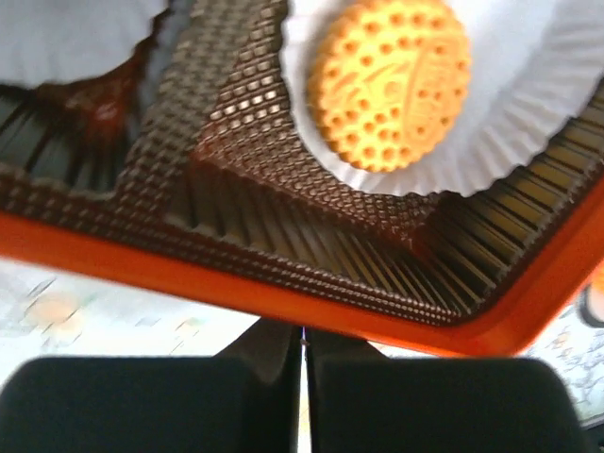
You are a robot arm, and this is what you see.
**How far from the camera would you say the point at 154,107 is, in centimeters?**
9 centimeters

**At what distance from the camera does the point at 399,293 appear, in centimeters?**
12 centimeters

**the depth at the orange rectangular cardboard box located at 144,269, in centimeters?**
9 centimeters

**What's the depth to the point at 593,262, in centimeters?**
12 centimeters

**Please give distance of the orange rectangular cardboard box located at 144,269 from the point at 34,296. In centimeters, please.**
6 centimeters

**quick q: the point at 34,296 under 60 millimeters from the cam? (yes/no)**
no

